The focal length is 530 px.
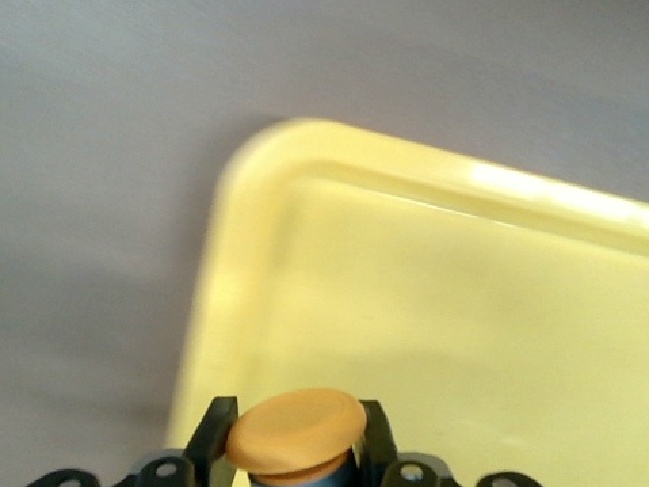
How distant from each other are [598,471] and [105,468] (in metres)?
0.25

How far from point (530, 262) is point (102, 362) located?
20.3cm

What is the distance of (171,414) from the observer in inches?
9.67

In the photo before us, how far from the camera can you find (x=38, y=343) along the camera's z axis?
0.759 ft

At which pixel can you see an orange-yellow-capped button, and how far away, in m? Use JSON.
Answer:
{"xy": [297, 446], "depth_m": 0.130}

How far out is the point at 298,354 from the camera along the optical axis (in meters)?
0.24

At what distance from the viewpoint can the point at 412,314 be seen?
0.25 metres

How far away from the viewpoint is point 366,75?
0.22 m

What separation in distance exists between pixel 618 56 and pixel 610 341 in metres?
0.14

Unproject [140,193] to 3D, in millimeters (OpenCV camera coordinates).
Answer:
(-78, -21, 222)

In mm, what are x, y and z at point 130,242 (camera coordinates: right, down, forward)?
(-83, -1, 226)

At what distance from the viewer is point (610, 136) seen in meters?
0.24

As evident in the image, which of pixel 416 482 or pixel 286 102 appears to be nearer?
pixel 416 482

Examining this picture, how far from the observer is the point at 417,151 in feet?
0.67

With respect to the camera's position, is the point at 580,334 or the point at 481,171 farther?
the point at 580,334

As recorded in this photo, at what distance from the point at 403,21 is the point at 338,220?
3.49 inches

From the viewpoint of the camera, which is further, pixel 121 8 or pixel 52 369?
pixel 52 369

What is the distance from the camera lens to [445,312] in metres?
0.25
